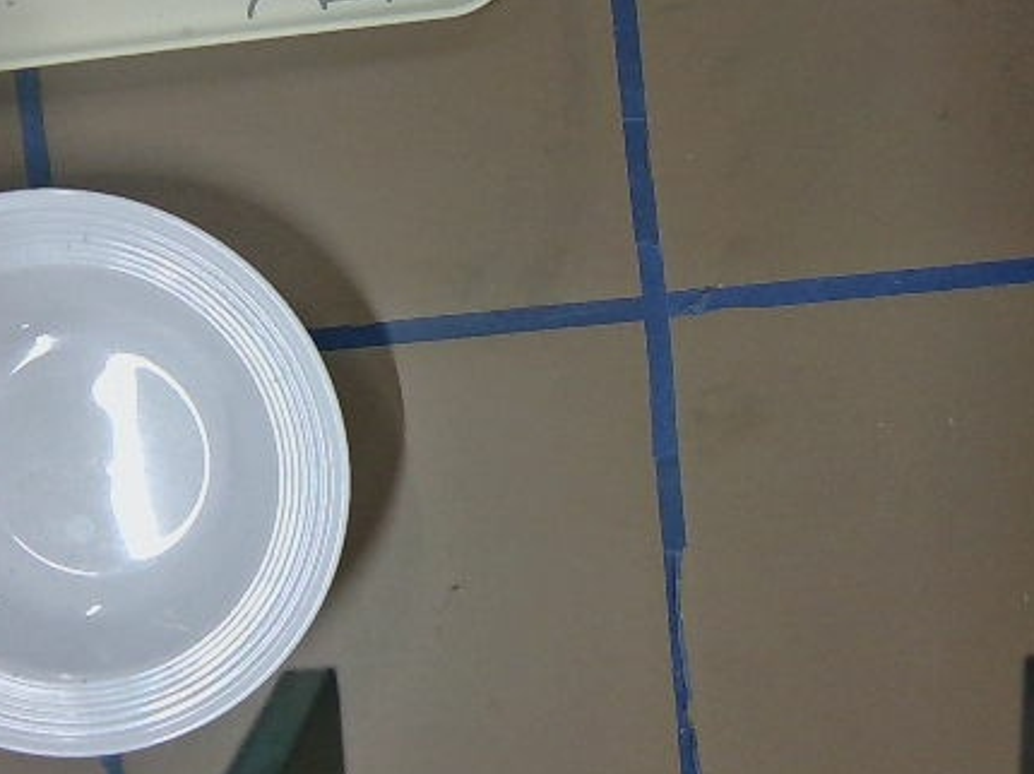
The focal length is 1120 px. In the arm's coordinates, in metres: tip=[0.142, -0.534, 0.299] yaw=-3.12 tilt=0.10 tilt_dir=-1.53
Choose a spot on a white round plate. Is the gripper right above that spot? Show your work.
White round plate: at (70, 469)
Where the gripper would land: (625, 415)
Error right in the picture ≈ -0.230 m
Error up in the picture ≈ -0.018 m
Picture right, in the arm's axes = (cos(yaw), sin(yaw)) = (cos(-3.12), sin(-3.12)) = (-1.000, -0.022)
Picture up, in the arm's axes = (-sin(yaw), cos(yaw)) = (0.022, -1.000)
Move = error right × picture right + error up × picture up = -0.230 × (-1.000, -0.022) + (-0.018) × (0.022, -1.000) = (0.230, 0.023) m
Target = tip + move = (0.142, -0.534) + (0.230, 0.023) = (0.372, -0.511) m
Length of the move = √(0.230² + 0.023²) = 0.231 m
Lined up (within 0.02 m)? 0.231 ≥ 0.02, so no
